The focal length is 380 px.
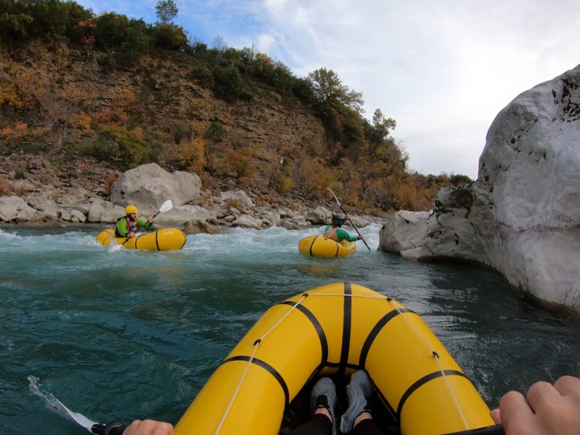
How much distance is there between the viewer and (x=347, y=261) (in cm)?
824

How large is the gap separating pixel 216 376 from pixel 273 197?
691 inches

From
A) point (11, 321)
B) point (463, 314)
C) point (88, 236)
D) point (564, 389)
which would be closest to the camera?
point (564, 389)

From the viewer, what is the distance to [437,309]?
4903 millimetres

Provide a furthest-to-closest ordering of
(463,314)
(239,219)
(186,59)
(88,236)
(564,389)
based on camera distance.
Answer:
1. (186,59)
2. (239,219)
3. (88,236)
4. (463,314)
5. (564,389)

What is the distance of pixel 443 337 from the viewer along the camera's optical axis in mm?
3910

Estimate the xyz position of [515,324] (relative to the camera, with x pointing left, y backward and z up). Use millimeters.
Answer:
(-2487, -4404, -1199)

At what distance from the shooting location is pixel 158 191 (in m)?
14.5

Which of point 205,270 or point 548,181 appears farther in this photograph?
point 205,270

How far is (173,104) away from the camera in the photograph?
2441cm

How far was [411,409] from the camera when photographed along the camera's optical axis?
2068mm

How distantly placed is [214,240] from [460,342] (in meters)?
7.44

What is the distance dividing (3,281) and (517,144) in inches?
300

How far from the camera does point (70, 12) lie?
76.6ft

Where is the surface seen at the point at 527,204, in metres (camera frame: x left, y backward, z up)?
(-3.14, -5.37, 0.17)

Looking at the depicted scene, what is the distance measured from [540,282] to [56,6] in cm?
2776

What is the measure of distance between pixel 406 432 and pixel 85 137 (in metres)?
21.0

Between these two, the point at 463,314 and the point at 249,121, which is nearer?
the point at 463,314

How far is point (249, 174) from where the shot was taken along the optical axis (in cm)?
2045

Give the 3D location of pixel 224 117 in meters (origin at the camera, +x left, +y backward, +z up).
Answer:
(4.49, -25.62, 6.74)

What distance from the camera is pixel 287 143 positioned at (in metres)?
27.3

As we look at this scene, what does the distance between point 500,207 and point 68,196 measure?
1376 cm

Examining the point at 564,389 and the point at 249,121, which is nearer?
the point at 564,389
